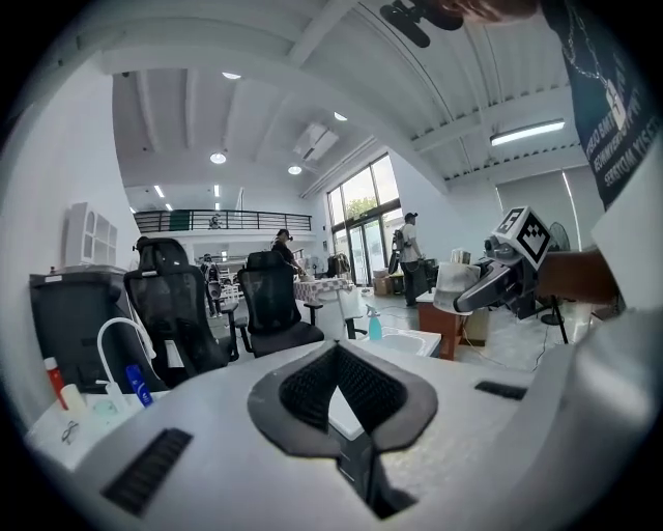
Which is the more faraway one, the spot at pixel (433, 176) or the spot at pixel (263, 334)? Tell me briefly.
The spot at pixel (433, 176) is the more distant one.
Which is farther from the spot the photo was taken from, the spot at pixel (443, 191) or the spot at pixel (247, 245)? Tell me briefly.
The spot at pixel (247, 245) lies farther out.
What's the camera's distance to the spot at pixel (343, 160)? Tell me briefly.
Close to 5.0 metres.
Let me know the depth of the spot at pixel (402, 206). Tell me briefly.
Roughly 4.1 metres.
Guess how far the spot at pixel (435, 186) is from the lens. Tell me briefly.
Its depth is about 2.8 metres.
